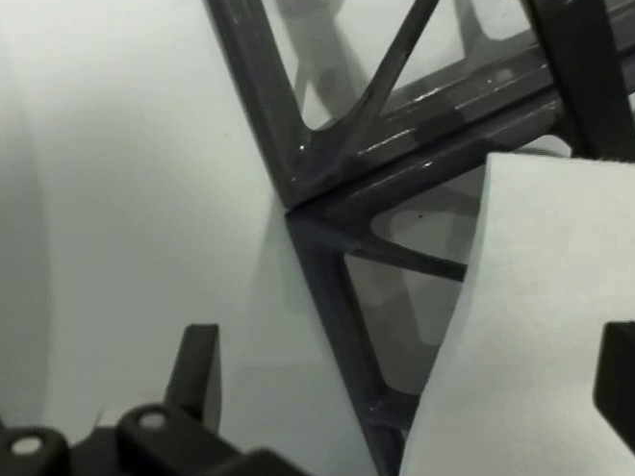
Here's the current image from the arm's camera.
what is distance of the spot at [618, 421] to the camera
approximately 15.4 centimetres
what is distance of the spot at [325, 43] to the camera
approximately 30.0 centimetres
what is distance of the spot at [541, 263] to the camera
approximately 22.1 centimetres
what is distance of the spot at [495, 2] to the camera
approximately 31.9 centimetres
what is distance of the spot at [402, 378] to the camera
approximately 36.4 centimetres
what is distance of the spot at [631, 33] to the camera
approximately 31.6 centimetres
